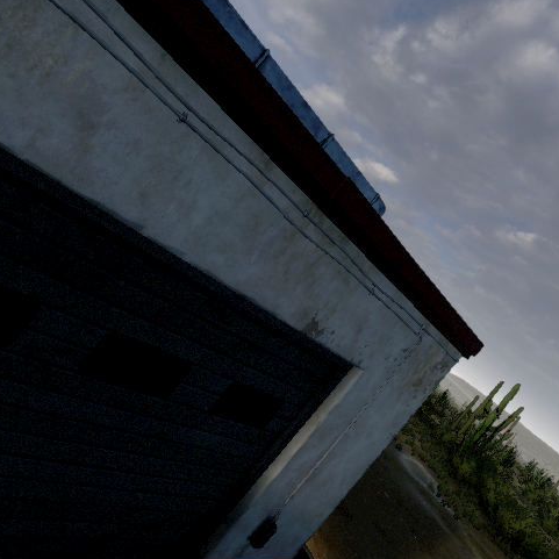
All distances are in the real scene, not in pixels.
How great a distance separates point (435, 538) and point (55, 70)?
1516cm

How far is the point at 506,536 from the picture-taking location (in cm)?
1791

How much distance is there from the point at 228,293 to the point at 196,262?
42 centimetres

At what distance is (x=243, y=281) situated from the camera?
99.1 inches

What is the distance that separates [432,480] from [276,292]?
20444 mm

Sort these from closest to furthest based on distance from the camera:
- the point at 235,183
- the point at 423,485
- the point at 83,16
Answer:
the point at 83,16 → the point at 235,183 → the point at 423,485

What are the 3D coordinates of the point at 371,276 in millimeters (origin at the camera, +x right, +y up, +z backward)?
(768, 39, -3036)

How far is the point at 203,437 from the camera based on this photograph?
10.8ft

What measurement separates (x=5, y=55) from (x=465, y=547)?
17.9 m

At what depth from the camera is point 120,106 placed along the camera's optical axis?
1.76m

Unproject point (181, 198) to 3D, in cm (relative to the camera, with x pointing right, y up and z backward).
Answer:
(-53, 46, -208)

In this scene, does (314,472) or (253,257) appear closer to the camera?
(253,257)

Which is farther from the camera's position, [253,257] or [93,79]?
[253,257]

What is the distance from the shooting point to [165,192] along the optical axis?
6.66 feet

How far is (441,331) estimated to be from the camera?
150 inches

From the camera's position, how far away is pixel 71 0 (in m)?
1.51

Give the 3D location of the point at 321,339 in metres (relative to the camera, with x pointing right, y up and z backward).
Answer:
(0.36, -0.49, -3.12)

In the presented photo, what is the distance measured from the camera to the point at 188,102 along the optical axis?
1864 millimetres

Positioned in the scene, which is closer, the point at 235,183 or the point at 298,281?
the point at 235,183

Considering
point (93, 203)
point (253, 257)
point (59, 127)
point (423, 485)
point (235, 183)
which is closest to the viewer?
point (59, 127)

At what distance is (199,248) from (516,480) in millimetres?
76835

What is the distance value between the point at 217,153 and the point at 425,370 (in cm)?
335

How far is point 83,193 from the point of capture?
187 cm
